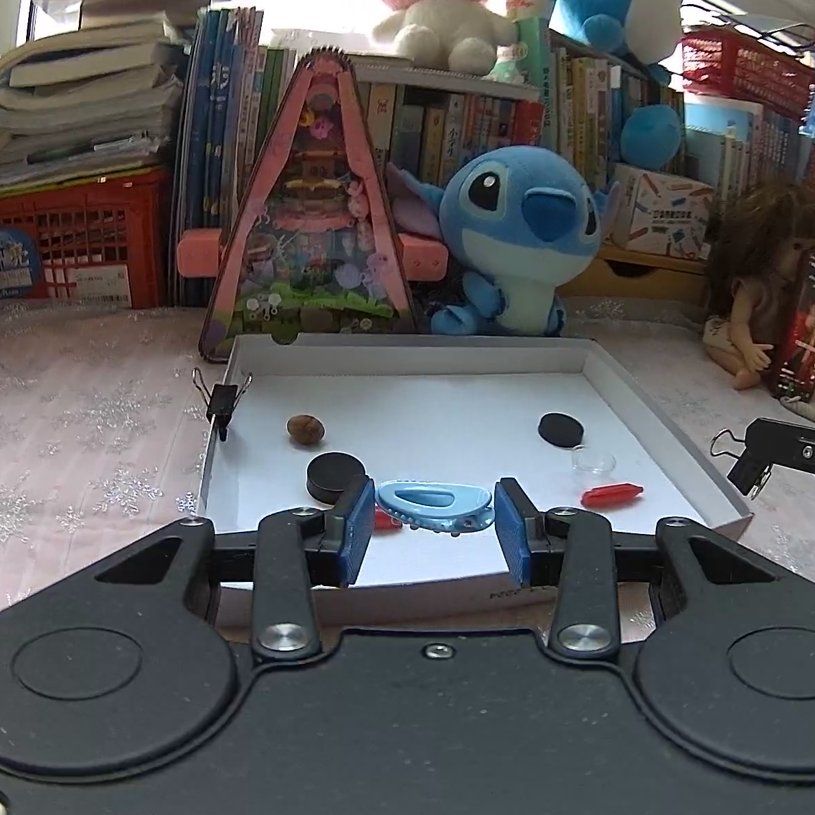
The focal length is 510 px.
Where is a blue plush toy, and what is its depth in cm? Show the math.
Location: (524, 236)
Edges: (503, 148), (503, 334)
Apparent span = 334 - 148 = 186 px
Actual span ~ 15.7 cm
Distance from the camera = focal length * actual span / apparent span = 510 * 15.7 / 186 = 43.0 cm
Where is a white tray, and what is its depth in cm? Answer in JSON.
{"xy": [487, 419], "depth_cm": 36.7}
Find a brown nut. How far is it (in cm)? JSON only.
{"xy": [306, 429], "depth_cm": 30.5}
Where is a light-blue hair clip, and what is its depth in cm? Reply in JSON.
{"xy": [435, 508], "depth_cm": 15.0}
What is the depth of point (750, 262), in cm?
49.0
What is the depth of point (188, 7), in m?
0.359
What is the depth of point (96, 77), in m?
0.315
